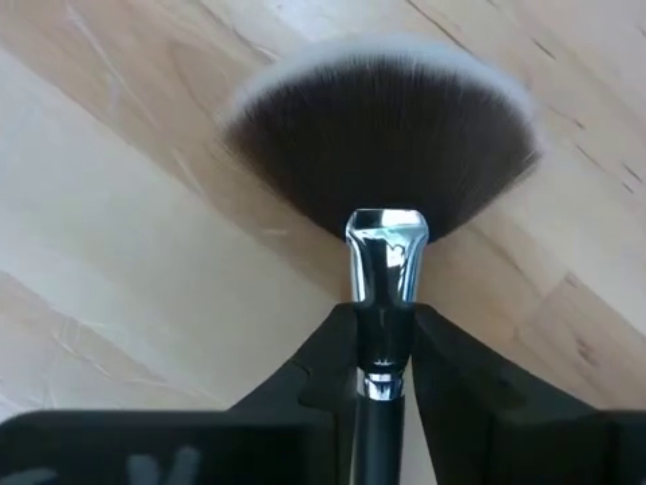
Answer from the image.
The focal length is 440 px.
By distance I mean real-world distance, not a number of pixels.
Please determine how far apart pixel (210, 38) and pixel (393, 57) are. ~0.041 metres
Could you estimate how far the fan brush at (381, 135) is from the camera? ~0.097 metres
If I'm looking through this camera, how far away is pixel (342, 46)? ~0.097 metres
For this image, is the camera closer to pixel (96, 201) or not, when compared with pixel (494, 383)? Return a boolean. False
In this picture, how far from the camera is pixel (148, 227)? ~0.105 metres
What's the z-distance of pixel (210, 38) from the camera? ~0.097 metres
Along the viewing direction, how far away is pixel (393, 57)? ~0.094 metres
